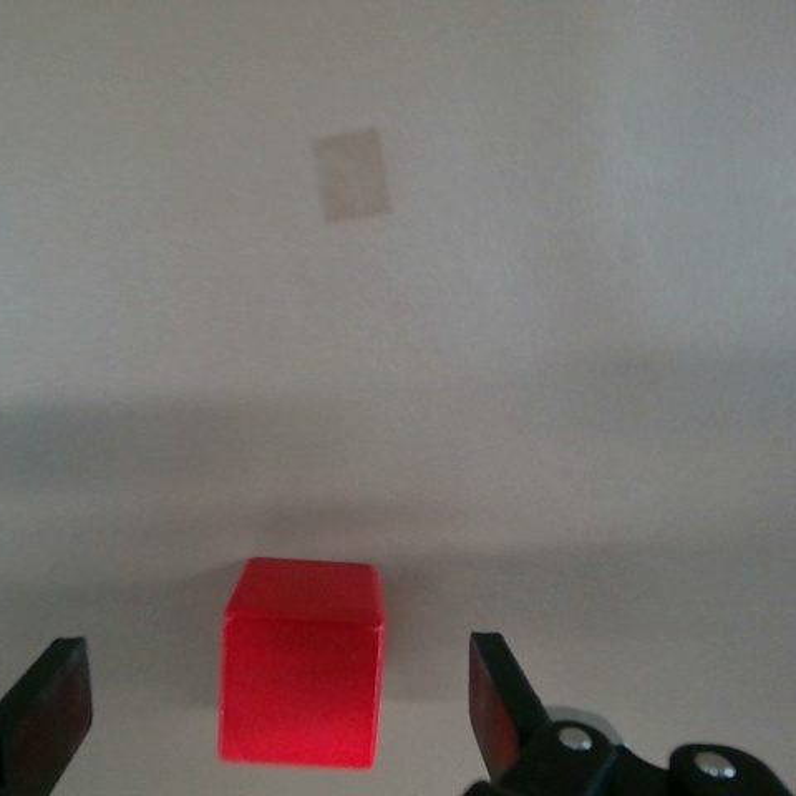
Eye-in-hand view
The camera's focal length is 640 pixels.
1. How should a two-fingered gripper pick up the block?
Center the open fingers around it, then close them gently on two opposite sides.
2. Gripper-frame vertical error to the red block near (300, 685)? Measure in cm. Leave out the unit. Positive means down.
2.2
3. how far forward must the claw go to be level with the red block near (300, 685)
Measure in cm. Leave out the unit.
2.2
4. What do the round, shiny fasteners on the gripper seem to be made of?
They seem to be made of metal.
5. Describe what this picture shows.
A red block sits on a plain pale surface between the two black fingers of a gripper, with a faint tan square patch farther away.
